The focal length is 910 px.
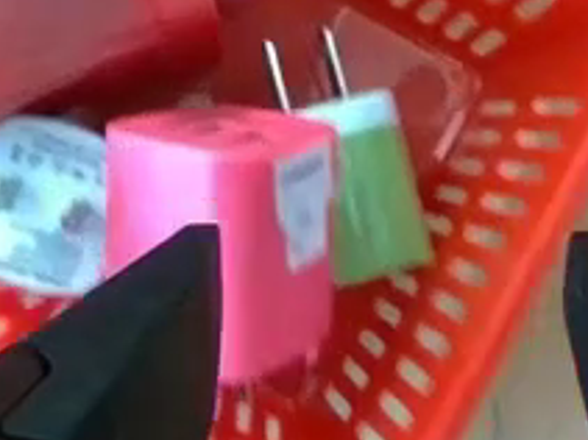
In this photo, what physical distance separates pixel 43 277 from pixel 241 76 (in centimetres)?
6.5

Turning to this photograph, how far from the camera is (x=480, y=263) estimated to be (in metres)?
0.163

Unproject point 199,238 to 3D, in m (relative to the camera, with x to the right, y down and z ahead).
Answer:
(-0.011, 0.002, 0.103)

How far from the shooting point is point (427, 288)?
17.6 centimetres

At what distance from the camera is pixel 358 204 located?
17.3 centimetres

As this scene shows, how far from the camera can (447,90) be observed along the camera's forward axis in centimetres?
20.5

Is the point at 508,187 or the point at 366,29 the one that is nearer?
the point at 508,187

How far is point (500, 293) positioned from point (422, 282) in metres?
0.029

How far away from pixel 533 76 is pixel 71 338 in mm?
128

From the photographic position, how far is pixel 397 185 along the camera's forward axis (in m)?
0.173

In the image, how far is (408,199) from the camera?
0.572ft

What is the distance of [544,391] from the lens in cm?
20.9

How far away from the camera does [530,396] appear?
8.22 inches

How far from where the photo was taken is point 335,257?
17.5 centimetres

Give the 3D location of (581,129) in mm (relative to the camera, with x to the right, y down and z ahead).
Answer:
(50, -16, 154)

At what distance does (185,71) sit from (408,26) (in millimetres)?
55

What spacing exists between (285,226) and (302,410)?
0.058 meters

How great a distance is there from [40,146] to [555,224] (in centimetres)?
9.2

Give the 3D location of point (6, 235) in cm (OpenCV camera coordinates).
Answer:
(-5.1, 0.2, 16.3)
